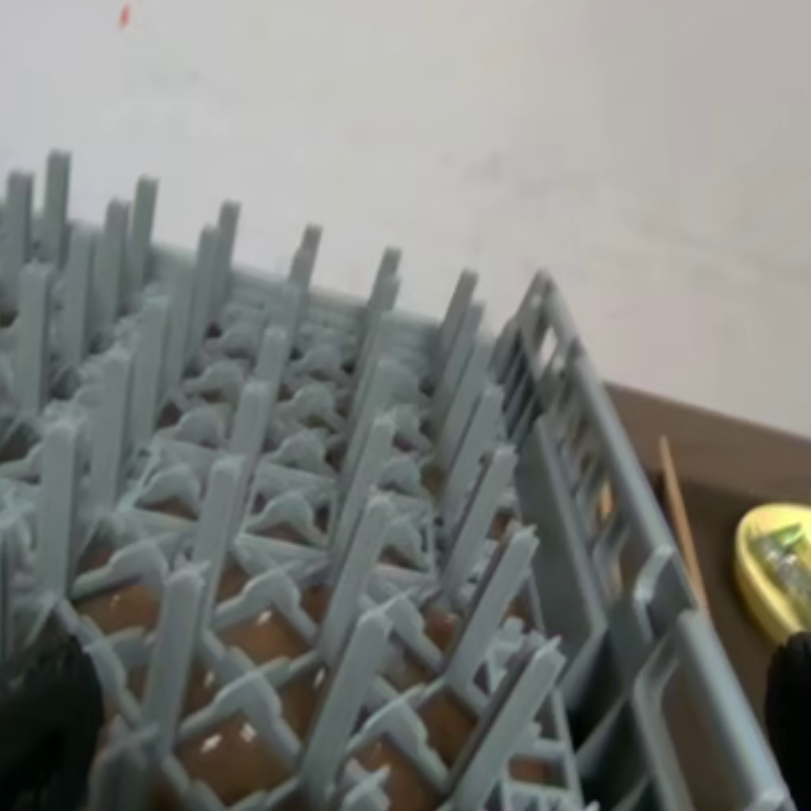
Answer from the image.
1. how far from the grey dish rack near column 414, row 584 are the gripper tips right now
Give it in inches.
10in.
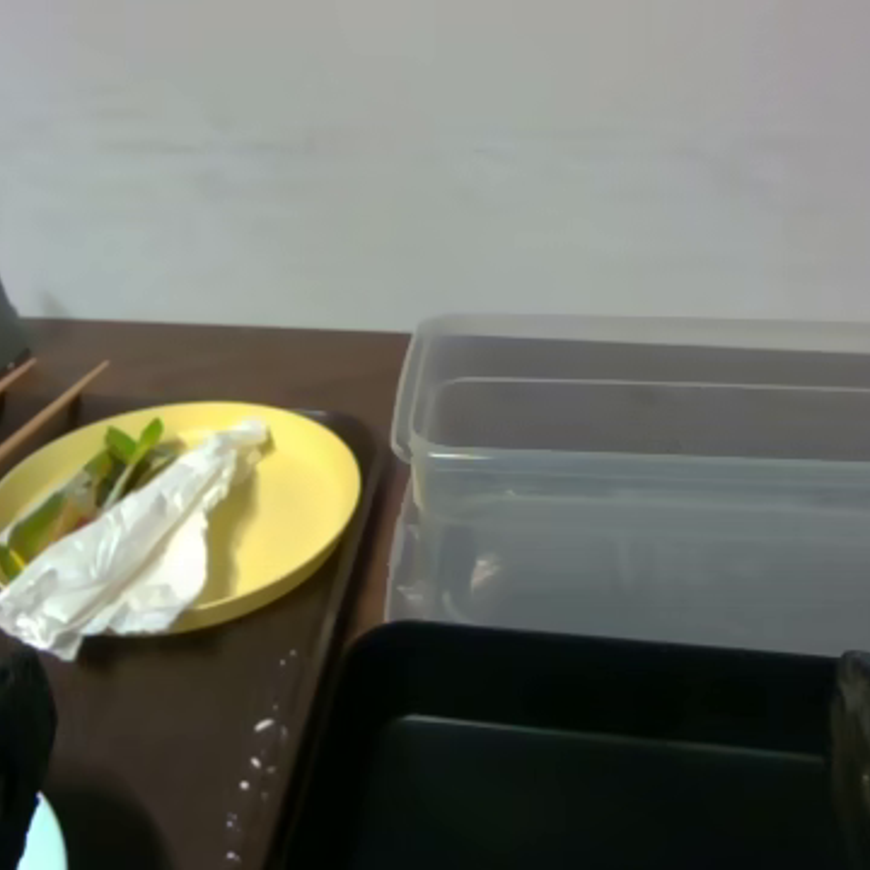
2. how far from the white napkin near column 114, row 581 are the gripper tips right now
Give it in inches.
10in.
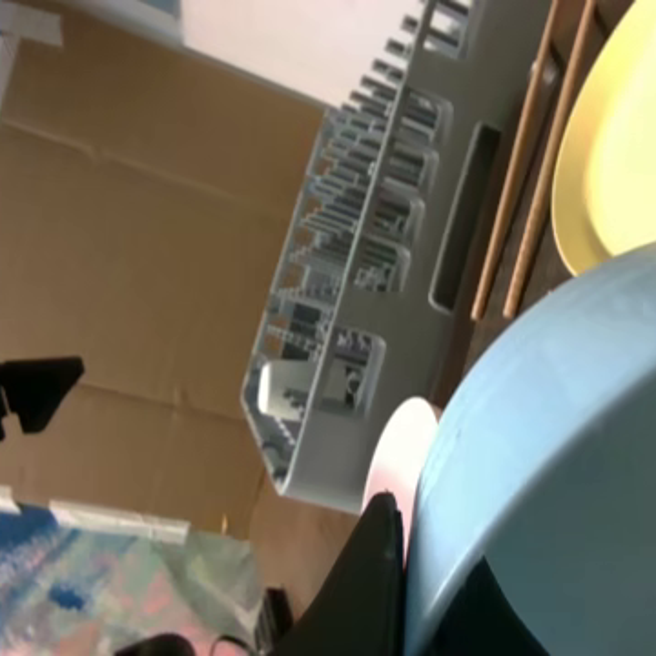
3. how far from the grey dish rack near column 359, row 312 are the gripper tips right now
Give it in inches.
14in.
